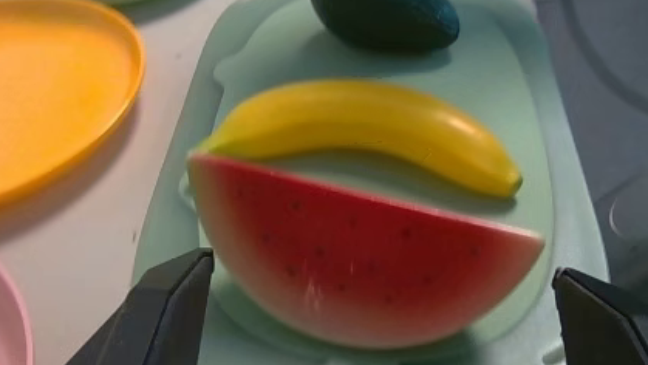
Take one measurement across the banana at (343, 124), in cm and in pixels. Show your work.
Actual span ≈ 14.1 cm
Endpoints: (234, 108), (505, 148)
Span in pixels = √((505 - 234)² + (148 - 108)²) = 274 px
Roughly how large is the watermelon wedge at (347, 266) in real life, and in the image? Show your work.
Actual span ≈ 11.4 cm
Endpoints: (204, 231), (495, 302)
Span in pixels = √((495 - 204)² + (302 - 231)²) = 300 px
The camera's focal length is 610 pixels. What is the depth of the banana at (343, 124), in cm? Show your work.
Distance from the camera = focal length × actual span / span in pixels = 610 × 14.1 / 274 = 31.4 cm
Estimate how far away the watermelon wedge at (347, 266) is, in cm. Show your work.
Distance from the camera = focal length × actual span / span in pixels = 610 × 11.4 / 300 = 23.2 cm
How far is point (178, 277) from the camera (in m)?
0.107
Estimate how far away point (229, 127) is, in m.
0.317
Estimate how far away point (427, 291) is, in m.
0.221
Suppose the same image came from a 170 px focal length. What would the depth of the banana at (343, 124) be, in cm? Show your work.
Distance from the camera = focal length × actual span / span in pixels = 170 × 14.1 / 274 = 8.7 cm
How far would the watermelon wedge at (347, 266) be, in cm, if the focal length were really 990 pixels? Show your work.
Distance from the camera = focal length × actual span / span in pixels = 990 × 11.4 / 300 = 37.6 cm
